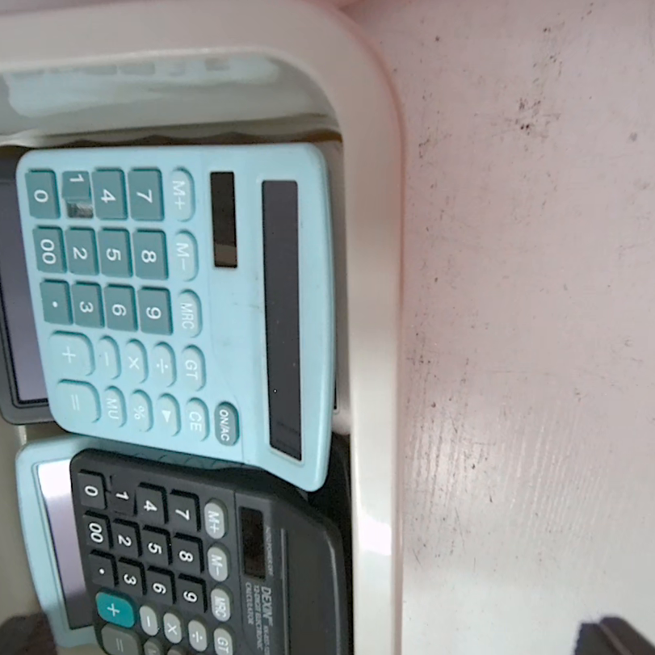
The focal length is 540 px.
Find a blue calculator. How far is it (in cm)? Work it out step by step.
Location: (181, 249)
Edge pixels: (174, 146), (179, 452)
Apparent span = √((179 - 174)² + (452 - 146)²) = 306 px
Real span ≈ 11.3 cm
Depth = focal length × real span / apparent span = 540 × 11.3 / 306 = 19.9 cm
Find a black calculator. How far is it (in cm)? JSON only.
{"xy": [186, 562], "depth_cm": 25.4}
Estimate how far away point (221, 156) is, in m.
0.186
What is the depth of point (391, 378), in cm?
13.3
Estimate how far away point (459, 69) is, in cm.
23.9
